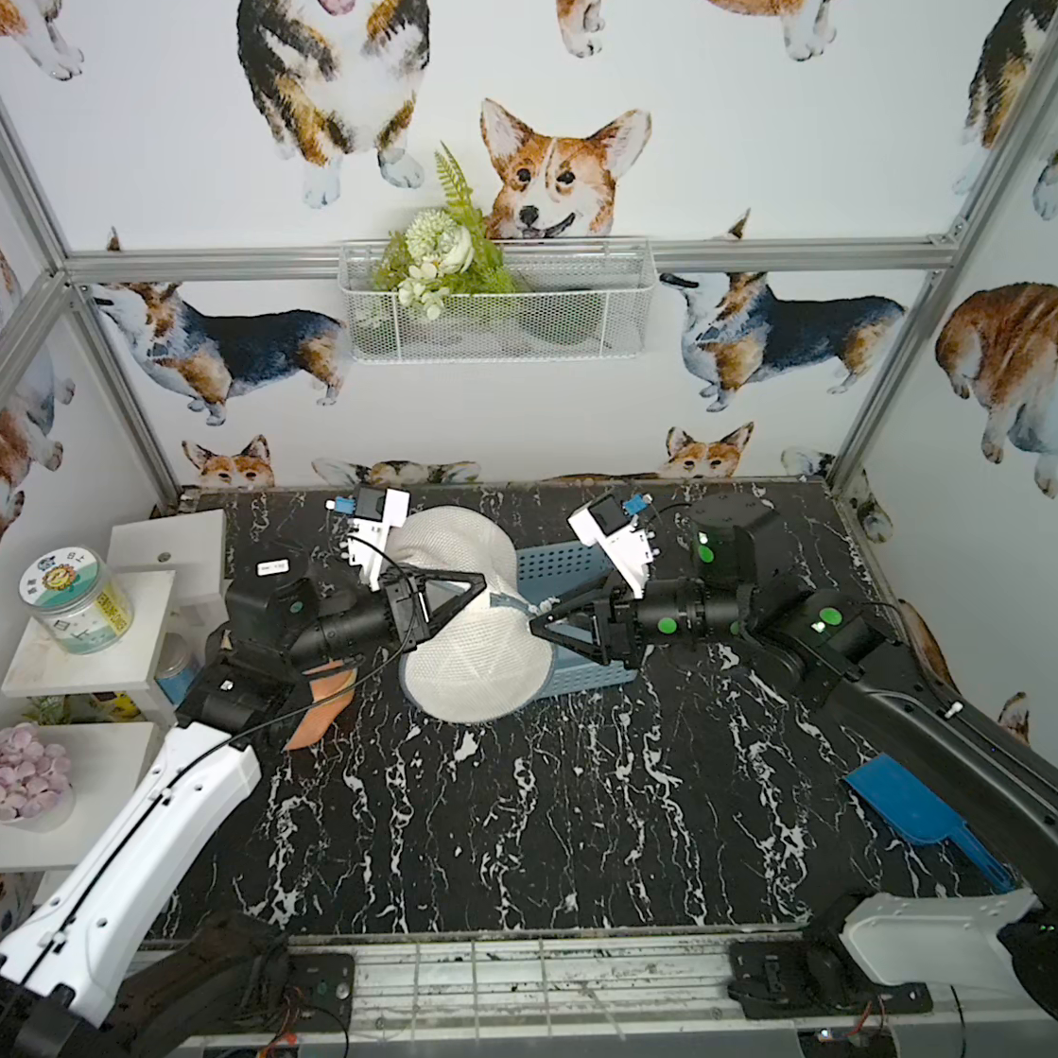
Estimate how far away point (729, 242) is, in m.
0.96
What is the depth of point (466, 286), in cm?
83.5
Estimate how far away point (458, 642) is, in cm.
67.6
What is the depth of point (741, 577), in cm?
55.5
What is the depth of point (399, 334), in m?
0.89
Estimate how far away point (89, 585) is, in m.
0.71
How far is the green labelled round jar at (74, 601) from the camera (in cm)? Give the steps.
True span ≈ 9.9 cm
Endpoints: (40, 636), (109, 566)
Span in the image = sqrt((109 - 40)^2 + (636 - 566)^2) = 98 px
Focal length ≈ 710 px
Distance = focal length * true span / span in the image = 710 * 9.9 / 98 = 71.7 cm
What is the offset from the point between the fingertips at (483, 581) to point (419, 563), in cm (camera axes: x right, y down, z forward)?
-5.9, -1.8, -1.5
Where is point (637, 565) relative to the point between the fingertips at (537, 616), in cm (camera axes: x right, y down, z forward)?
8.3, -5.0, -5.4
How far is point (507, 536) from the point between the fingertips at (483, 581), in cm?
11.9
